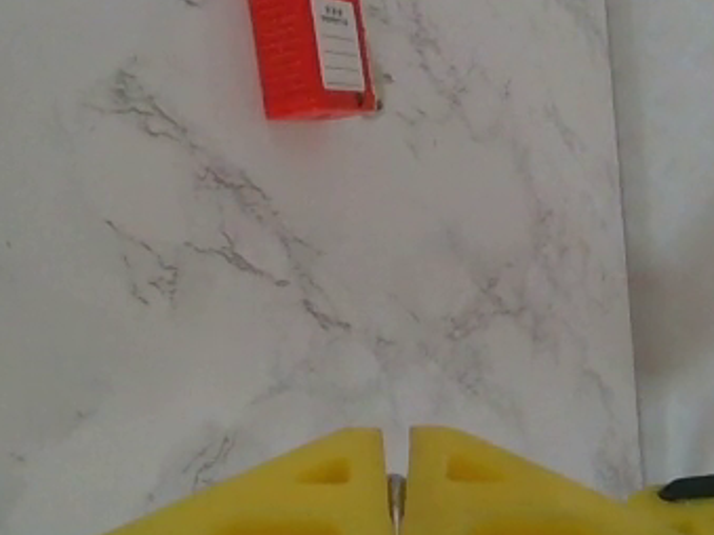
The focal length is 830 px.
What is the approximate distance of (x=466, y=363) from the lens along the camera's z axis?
37.9 centimetres

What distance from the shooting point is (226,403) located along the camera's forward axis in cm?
23.4

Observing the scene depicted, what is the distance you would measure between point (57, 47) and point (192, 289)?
0.233ft

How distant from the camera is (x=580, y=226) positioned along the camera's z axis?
1.884 ft

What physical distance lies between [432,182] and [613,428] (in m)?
0.321

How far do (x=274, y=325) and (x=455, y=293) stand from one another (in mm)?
140

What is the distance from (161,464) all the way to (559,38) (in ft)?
1.513

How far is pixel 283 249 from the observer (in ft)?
0.863

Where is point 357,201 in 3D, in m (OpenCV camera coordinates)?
(0.000, -0.025, 0.305)

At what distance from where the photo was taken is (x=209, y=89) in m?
0.238

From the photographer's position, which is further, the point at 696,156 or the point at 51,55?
the point at 696,156

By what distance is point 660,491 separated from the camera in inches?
5.28

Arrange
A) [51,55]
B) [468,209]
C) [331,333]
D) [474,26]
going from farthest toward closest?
[474,26] > [468,209] > [331,333] > [51,55]

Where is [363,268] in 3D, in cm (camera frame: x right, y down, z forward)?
(0.3, 0.0, 30.6)

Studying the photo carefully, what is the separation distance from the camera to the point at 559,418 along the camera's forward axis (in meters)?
0.490

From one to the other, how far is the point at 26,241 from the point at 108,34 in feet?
0.193

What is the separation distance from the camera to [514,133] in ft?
1.541

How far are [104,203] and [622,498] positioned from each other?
506 mm

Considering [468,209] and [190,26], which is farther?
[468,209]

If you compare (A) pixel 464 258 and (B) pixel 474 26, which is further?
(B) pixel 474 26

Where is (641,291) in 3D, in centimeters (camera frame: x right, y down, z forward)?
(25.4, 2.1, 72.9)

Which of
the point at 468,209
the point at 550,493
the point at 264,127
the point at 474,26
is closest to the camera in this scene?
the point at 550,493

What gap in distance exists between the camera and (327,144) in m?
0.291
